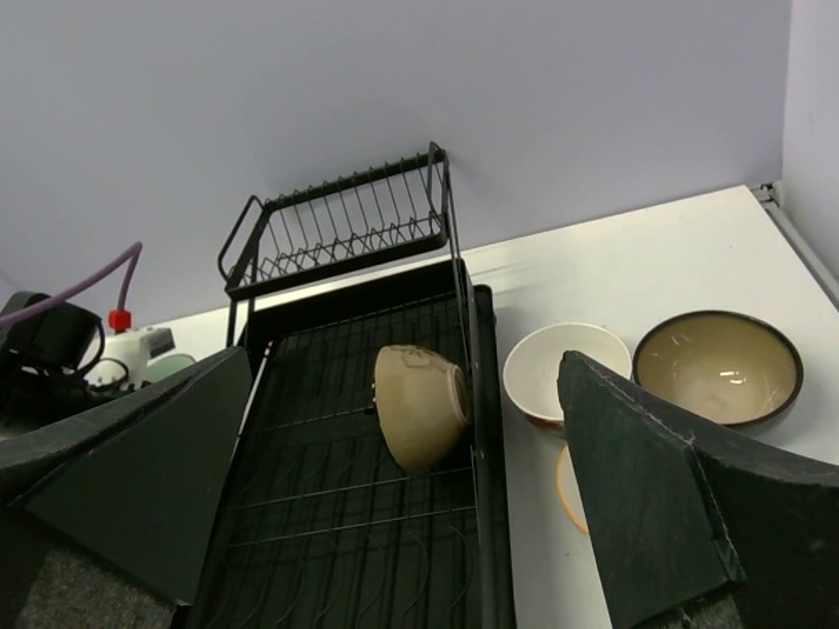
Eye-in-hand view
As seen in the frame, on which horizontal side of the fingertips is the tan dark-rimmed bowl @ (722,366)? Right.
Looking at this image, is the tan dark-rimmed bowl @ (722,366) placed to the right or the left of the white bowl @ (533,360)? Right.
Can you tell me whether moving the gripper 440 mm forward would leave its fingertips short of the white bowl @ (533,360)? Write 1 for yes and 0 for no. 0
